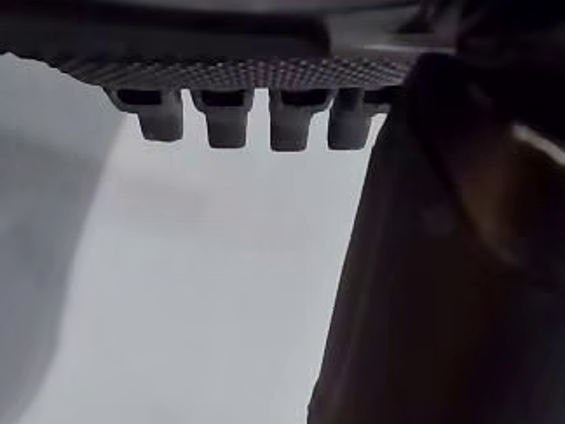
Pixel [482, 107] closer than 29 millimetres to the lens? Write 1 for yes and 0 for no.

0

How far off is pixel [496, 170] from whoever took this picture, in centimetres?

Roughly 5.1 centimetres.

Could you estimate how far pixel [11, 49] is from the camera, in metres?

Roughly 0.065 metres.

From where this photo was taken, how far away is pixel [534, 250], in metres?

Roughly 0.049 metres.

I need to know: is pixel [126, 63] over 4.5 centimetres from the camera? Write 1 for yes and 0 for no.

1

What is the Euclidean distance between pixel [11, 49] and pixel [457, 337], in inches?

Roughly 2.5 inches.

